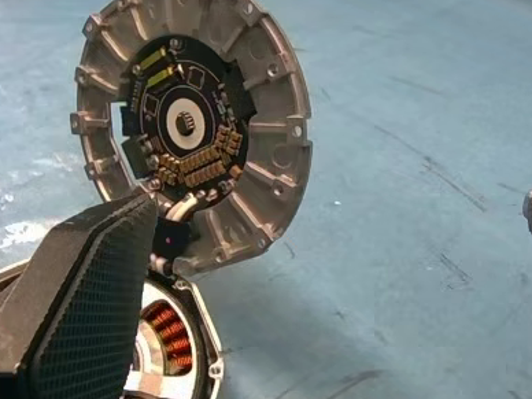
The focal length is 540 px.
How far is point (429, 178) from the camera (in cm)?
26.4
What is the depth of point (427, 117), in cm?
30.9
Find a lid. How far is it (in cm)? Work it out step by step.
Position in the image: (196, 66)
Endpoints: (100, 15), (291, 217)
Span in the image = √((291 − 100)² + (217 − 15)²) = 278 px
Real span ≈ 8.5 cm
Depth = focal length × real span / span in the image = 540 × 8.5 / 278 = 16.5 cm
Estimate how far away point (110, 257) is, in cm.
8.1
